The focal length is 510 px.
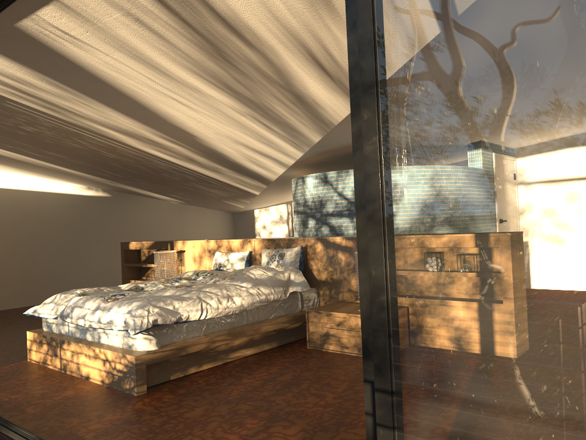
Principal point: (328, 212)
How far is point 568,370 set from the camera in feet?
3.35

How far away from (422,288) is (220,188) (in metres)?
7.66

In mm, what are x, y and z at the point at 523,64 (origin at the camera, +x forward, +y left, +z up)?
(1066, -412, 312)

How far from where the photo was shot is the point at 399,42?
4.10ft

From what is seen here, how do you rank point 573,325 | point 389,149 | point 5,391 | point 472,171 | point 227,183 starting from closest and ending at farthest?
point 573,325 < point 472,171 < point 389,149 < point 5,391 < point 227,183

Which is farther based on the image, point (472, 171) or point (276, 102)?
point (276, 102)

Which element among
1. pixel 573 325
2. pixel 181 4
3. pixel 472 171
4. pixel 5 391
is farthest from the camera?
pixel 5 391

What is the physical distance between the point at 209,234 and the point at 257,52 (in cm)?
803

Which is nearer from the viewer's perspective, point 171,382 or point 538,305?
point 538,305

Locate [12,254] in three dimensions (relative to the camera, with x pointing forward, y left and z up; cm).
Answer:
(800, 499, -67)

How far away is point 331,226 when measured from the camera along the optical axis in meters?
6.08

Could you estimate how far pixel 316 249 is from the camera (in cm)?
518

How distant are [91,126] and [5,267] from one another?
13.2 feet

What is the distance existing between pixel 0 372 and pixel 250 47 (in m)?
3.40

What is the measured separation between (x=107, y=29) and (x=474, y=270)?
299cm

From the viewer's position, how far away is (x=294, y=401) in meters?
3.21

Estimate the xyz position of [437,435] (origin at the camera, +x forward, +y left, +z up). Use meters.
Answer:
(1.20, -0.26, -0.53)

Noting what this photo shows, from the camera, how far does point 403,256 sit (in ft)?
4.11

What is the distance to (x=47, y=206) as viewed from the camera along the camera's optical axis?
8.44 metres

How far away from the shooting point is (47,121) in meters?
5.22

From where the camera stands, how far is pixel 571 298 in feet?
3.33

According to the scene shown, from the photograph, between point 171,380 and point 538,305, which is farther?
point 171,380

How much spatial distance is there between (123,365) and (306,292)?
1.93 m
